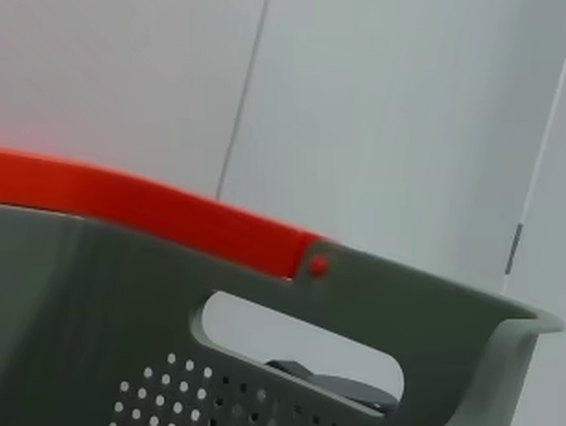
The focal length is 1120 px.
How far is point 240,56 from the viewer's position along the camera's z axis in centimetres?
60.8

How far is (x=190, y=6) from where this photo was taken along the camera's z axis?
0.570 meters

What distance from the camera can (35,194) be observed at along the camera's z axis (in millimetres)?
511

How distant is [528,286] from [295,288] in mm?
485

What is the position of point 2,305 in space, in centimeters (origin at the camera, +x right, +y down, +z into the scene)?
(-12.4, 4.1, 50.7)

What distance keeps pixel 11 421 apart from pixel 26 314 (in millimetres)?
50

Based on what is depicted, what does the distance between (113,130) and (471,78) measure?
0.335 meters

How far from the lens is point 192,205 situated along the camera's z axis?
523 millimetres

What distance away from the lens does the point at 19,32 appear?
0.498 m

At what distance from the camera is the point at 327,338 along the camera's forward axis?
76.5 centimetres

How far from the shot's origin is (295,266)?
1.610 ft

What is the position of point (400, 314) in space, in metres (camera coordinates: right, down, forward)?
(0.048, 0.041, 0.455)

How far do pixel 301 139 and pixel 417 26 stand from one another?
127 mm

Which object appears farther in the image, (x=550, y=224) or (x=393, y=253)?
(x=550, y=224)

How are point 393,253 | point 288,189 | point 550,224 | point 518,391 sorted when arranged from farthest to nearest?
point 550,224
point 393,253
point 288,189
point 518,391

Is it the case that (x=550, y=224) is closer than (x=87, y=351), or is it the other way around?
(x=87, y=351)

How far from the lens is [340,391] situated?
0.529 metres

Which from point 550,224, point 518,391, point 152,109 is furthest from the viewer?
point 550,224

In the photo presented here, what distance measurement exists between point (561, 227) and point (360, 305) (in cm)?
49.1

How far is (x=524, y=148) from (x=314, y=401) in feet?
1.558

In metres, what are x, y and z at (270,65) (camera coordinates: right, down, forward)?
(-0.007, -0.082, 0.629)

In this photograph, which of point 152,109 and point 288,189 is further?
point 288,189

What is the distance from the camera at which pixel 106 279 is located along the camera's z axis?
52.7 cm
